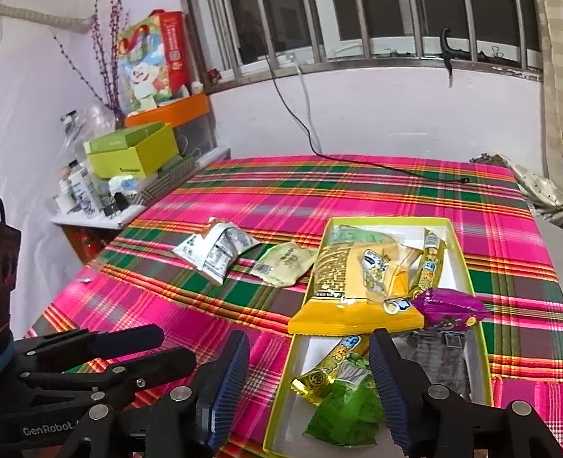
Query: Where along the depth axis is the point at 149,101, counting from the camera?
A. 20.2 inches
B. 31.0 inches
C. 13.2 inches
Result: B
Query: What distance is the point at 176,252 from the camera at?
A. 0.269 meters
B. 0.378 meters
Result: B
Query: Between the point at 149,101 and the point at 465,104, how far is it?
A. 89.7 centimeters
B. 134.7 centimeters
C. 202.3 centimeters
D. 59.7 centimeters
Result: A
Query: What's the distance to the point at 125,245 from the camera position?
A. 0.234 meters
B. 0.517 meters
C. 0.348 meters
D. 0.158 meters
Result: B
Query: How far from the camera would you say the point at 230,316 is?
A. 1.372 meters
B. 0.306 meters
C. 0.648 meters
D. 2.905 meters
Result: B
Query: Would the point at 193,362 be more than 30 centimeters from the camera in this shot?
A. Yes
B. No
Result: B
